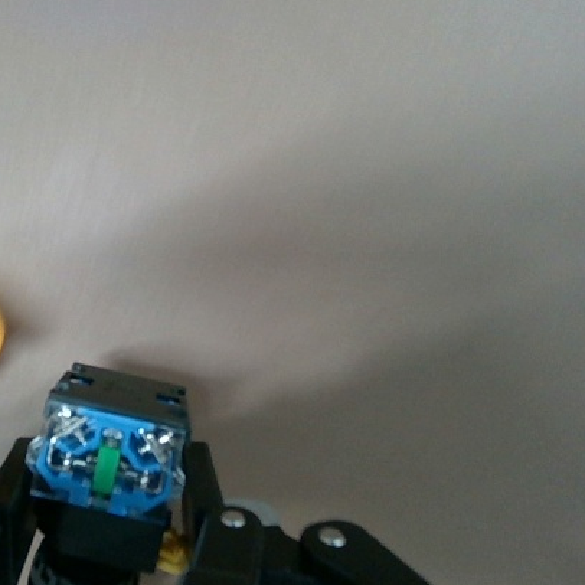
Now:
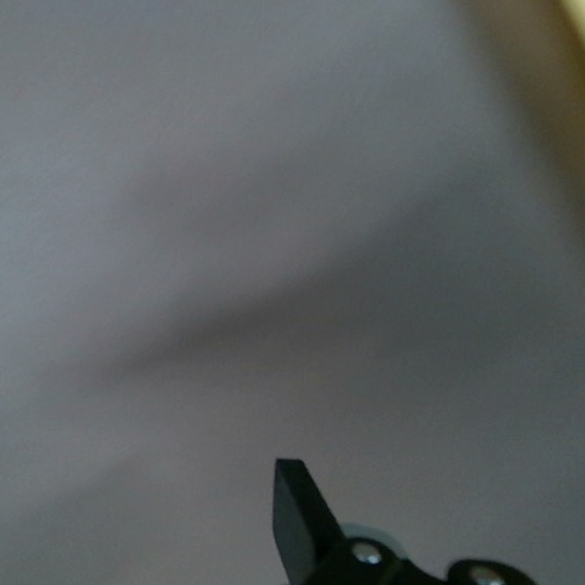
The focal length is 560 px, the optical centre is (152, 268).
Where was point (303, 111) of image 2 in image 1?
out of view
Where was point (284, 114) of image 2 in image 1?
out of view
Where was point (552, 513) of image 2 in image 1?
out of view
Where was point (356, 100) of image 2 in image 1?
out of view
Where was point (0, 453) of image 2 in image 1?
[239, 244]
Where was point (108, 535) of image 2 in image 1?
[390, 399]
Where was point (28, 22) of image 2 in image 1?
out of view
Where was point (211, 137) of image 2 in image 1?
out of view
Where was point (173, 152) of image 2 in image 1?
out of view
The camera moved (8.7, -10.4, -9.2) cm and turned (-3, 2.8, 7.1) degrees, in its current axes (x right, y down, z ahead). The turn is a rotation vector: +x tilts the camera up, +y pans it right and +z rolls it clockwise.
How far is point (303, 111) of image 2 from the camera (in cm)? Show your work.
In image 1: out of view, so can't triangulate
Depth: about 22.9 cm
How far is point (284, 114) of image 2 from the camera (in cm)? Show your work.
In image 1: out of view, so can't triangulate
Depth: about 23.0 cm
